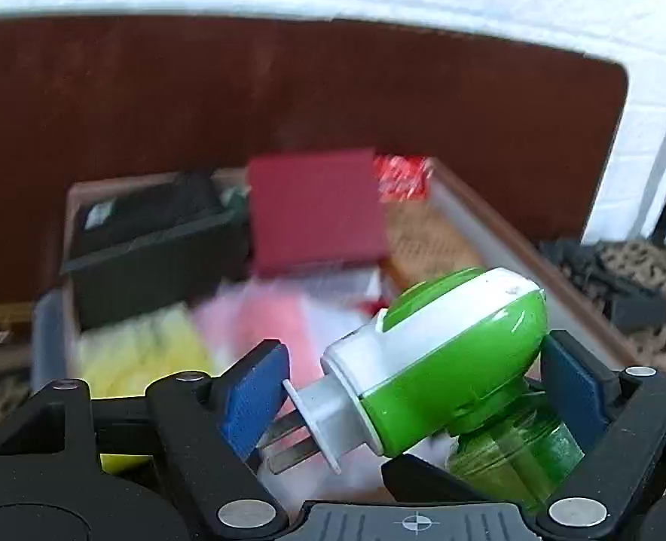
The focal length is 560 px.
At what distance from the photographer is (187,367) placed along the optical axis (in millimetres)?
250

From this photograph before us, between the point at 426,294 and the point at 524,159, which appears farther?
the point at 524,159

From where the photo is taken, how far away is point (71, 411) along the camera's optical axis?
8.9 centimetres

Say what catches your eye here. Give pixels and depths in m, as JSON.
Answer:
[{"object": "dark red box", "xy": [315, 208], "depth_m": 0.337}, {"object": "black case", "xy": [157, 246], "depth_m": 0.296}, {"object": "open brown cardboard box", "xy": [496, 230], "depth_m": 0.408}, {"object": "dark red-brown wooden board", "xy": [13, 125], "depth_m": 0.333}]

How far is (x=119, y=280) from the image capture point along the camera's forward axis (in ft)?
0.963

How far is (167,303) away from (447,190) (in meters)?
0.253

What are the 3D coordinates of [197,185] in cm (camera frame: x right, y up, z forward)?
(-8.7, 5.2, 35.1)

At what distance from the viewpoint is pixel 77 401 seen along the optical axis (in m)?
0.093

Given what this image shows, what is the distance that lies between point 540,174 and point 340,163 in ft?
0.975

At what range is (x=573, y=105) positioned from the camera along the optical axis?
1.706 ft

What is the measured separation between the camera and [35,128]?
34.1 cm

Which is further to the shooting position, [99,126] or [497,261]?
[497,261]

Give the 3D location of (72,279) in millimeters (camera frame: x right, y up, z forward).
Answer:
(-141, -8, 282)

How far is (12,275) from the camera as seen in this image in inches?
15.37

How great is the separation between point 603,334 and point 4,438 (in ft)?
1.069

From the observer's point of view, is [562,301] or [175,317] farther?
[562,301]

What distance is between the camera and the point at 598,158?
57.9 centimetres

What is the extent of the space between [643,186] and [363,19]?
560 millimetres
